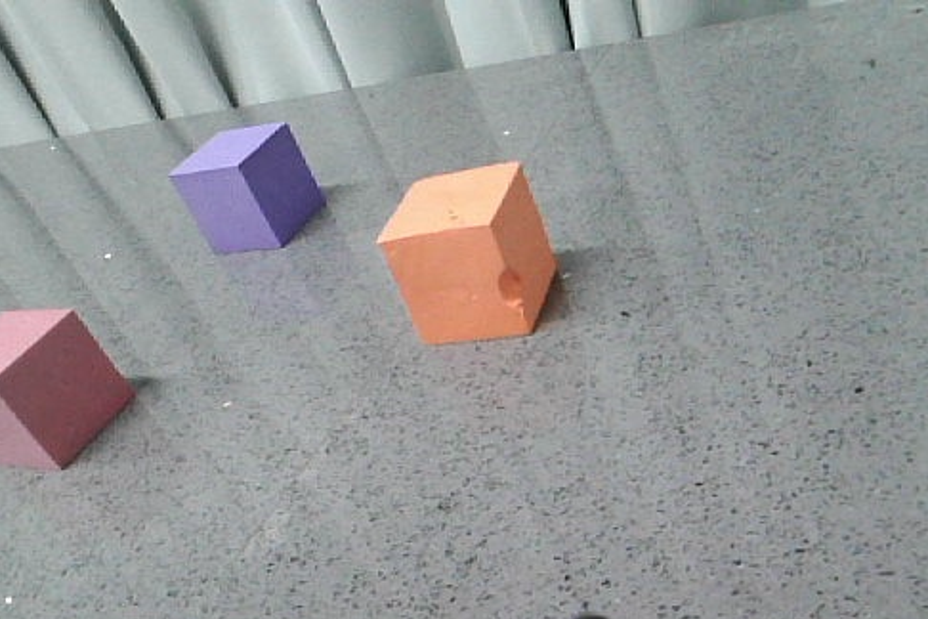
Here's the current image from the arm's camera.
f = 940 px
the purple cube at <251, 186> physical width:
82 millimeters
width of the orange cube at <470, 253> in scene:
81 millimeters
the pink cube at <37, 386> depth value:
470 millimeters
